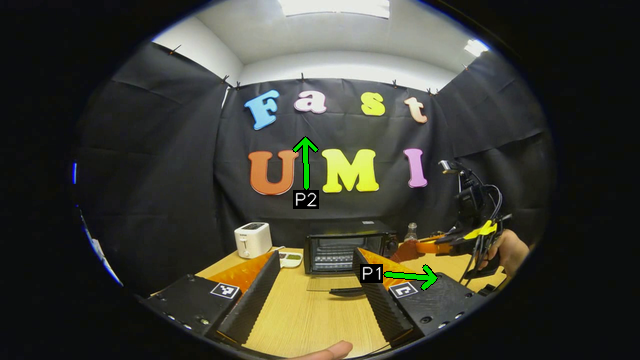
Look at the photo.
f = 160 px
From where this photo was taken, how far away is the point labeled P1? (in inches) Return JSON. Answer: {"result_in": 2.4}
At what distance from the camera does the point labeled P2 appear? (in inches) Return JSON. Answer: {"result_in": 39.0}
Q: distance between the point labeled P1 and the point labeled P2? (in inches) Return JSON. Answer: {"result_in": 40.0}
